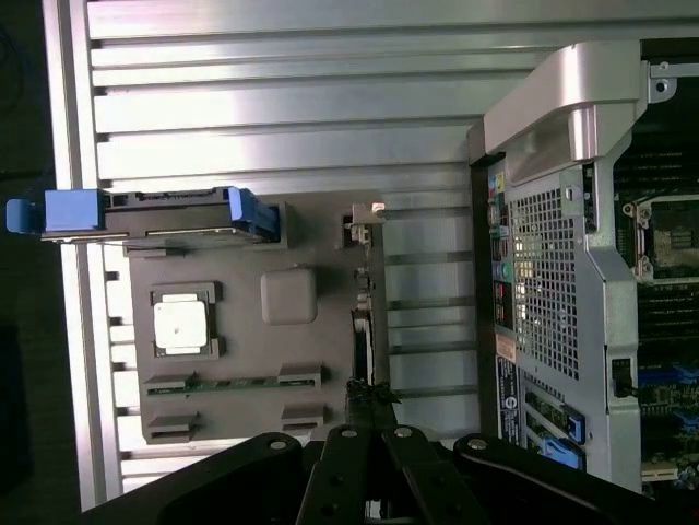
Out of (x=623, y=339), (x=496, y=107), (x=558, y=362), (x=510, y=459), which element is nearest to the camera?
(x=510, y=459)

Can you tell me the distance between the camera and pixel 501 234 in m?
0.343

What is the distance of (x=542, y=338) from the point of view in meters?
0.285

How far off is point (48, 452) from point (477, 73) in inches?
57.37

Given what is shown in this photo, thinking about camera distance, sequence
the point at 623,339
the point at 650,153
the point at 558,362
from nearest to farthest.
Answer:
the point at 623,339, the point at 558,362, the point at 650,153

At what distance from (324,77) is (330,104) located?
0.96 inches

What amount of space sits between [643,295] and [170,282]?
1.337 feet

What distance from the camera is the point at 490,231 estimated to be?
36.0 cm

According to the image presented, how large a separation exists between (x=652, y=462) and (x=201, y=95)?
0.503m

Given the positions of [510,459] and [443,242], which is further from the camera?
[443,242]

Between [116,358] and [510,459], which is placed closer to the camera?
[510,459]

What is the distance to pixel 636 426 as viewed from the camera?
216 millimetres

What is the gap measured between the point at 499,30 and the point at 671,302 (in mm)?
280

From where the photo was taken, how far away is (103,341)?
37.7cm

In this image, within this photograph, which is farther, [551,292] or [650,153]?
[650,153]

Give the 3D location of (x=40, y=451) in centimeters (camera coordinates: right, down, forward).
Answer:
(-87.6, 52.3, 121.2)

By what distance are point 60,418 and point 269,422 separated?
3.806 ft

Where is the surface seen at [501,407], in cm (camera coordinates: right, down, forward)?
(13.3, 12.1, 37.1)

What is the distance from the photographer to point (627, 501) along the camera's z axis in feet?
0.260

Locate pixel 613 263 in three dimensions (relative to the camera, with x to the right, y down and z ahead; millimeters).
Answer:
(137, -2, 221)

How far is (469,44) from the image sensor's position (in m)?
0.377

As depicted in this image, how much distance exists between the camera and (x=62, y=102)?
37.0cm

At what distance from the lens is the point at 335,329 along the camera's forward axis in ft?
1.240
